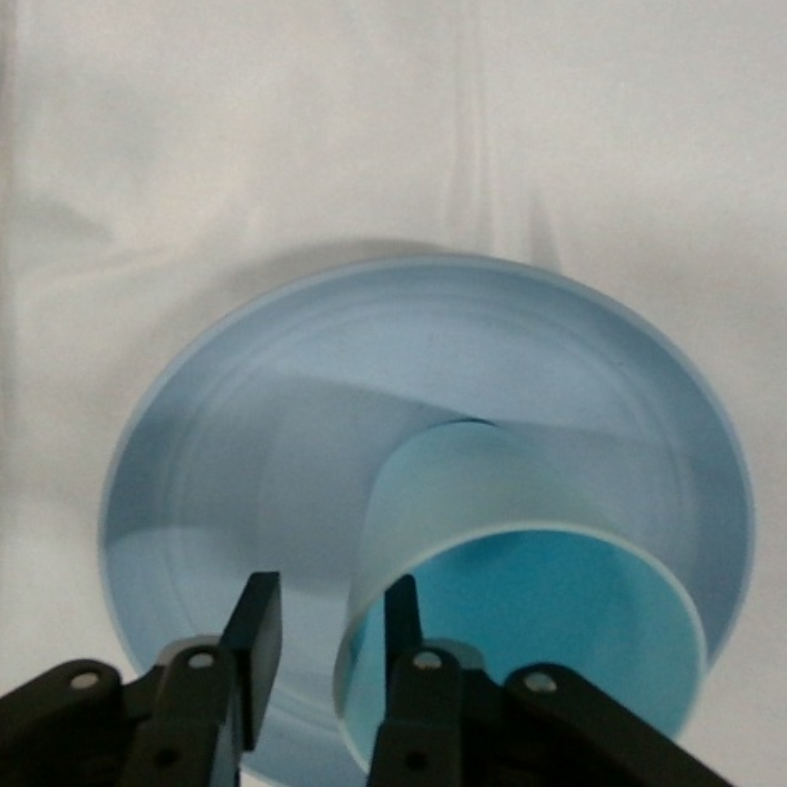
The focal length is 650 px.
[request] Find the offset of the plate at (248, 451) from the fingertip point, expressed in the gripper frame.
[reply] Left 2.8 cm, then up 4.0 cm, then forward 4.3 cm
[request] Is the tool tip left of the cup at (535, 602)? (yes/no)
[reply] Yes
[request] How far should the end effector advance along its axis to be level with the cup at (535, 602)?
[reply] 2.6 cm
